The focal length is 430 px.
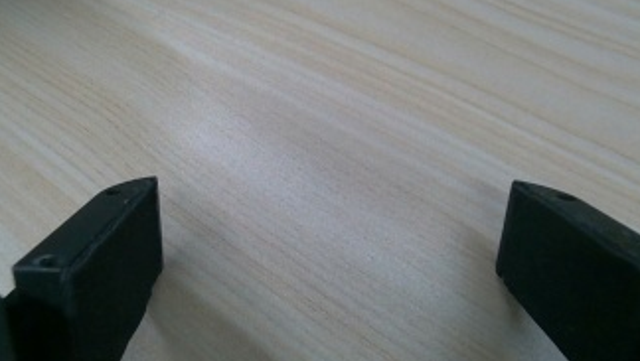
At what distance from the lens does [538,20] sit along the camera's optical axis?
0.487 ft

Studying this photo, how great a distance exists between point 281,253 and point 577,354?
0.06m

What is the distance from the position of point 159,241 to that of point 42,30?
0.302 ft

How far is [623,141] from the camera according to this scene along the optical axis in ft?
0.42

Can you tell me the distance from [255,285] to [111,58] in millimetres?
86

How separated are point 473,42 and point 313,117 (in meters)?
0.06

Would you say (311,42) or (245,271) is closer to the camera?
(245,271)

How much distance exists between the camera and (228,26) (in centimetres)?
13.9

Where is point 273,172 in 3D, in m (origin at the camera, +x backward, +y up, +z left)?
(-0.116, 0.002, 0.013)

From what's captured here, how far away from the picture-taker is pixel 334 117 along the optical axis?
0.12m

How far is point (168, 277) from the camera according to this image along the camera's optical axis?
0.10 metres

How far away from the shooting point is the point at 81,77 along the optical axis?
126 mm

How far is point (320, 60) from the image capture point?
13.5cm

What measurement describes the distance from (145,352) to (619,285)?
9.0 cm

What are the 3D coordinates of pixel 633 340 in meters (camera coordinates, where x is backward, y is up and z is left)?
(-0.064, -0.022, -0.044)

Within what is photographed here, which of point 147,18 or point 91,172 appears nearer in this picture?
point 91,172

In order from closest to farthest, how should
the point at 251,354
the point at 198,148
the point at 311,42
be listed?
the point at 251,354 → the point at 198,148 → the point at 311,42

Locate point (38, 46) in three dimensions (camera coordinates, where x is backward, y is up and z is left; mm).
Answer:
(-130, 43, 91)

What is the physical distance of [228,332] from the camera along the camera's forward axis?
97 mm

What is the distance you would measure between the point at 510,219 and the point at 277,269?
0.05 m

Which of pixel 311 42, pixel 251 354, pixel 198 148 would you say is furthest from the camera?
pixel 311 42

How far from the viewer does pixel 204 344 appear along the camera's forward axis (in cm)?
9.6

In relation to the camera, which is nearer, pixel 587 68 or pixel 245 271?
pixel 245 271
